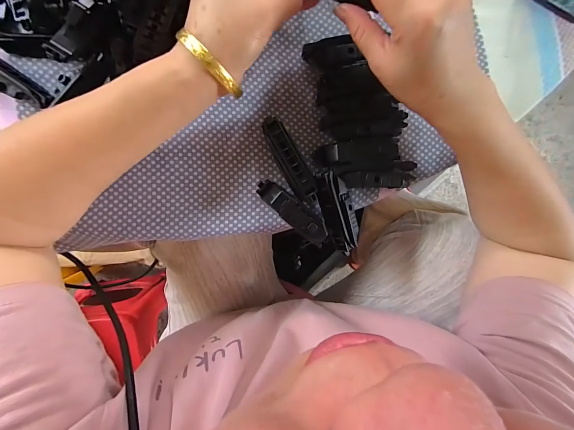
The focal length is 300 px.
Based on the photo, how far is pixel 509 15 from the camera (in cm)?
29.5

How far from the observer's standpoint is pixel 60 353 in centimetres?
18.7

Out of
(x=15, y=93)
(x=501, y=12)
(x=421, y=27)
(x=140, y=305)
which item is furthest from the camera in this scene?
(x=140, y=305)

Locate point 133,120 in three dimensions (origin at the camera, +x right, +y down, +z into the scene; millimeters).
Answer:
(-102, -63, 202)

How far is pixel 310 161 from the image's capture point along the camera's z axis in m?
0.28

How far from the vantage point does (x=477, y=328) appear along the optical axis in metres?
0.25

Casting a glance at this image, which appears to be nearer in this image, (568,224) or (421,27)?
(421,27)

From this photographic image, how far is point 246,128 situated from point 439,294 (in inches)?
10.87

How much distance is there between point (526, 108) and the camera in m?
0.31

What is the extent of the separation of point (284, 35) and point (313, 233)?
0.18m

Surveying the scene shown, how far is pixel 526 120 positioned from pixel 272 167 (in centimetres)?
139.0

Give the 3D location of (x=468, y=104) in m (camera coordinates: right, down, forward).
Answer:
(0.133, -0.081, 0.217)

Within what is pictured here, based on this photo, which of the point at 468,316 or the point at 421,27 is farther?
the point at 468,316

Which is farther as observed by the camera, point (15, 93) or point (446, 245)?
point (446, 245)

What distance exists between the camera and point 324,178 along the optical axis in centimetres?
25.4

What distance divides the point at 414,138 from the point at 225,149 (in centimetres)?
18.2

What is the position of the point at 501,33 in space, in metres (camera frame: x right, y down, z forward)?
(0.215, -0.182, 0.295)

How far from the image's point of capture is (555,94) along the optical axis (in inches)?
47.73

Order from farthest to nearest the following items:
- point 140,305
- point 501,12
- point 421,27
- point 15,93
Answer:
1. point 140,305
2. point 501,12
3. point 15,93
4. point 421,27

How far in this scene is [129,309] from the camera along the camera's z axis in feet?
2.59

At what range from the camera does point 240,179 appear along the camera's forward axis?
27.4cm

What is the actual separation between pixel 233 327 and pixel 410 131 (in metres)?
0.26

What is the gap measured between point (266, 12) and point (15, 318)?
0.24 m
